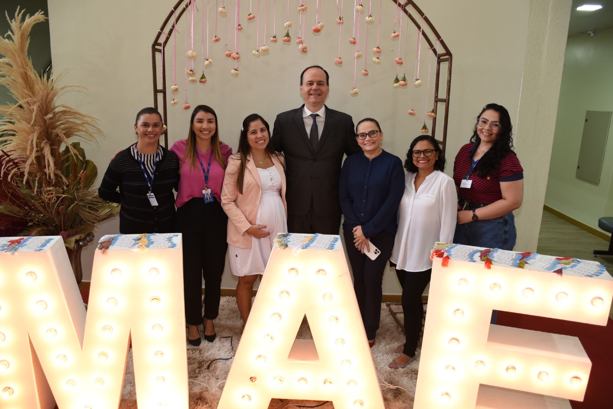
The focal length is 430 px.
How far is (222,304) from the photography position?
3652 mm

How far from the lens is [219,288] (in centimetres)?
306

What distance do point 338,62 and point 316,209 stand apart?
966mm

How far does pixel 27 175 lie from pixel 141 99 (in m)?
1.11

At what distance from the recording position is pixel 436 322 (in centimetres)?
183

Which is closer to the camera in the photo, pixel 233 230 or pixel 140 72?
pixel 233 230

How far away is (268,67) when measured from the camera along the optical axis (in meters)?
3.44

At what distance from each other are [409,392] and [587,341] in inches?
62.4

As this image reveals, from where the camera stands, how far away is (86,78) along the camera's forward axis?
3.45m

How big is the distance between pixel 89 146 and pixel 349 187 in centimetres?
227

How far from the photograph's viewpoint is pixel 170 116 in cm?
351

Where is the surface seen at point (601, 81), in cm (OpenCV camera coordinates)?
(439, -183, 643)

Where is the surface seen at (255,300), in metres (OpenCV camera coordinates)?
(-0.23, 0.42, 1.90)

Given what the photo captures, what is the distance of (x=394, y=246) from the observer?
2781mm

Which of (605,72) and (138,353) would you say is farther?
(605,72)

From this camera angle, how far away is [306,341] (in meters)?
2.21

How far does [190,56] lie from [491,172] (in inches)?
75.1

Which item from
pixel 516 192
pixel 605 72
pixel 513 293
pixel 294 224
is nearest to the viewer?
pixel 513 293

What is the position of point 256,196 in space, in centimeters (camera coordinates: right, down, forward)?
(-32, -5, 280)

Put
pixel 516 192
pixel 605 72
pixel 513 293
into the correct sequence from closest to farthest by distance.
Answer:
pixel 513 293 < pixel 516 192 < pixel 605 72

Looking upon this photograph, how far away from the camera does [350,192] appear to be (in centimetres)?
280

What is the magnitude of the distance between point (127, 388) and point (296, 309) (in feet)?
4.19

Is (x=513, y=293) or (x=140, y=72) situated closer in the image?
(x=513, y=293)
